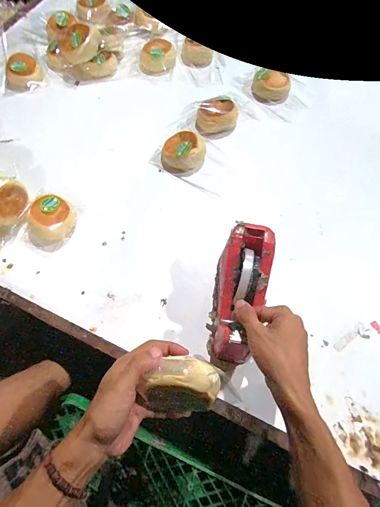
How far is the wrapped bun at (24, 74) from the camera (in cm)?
72.0
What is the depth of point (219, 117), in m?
0.634
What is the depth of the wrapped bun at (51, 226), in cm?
55.2
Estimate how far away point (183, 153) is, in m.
0.592
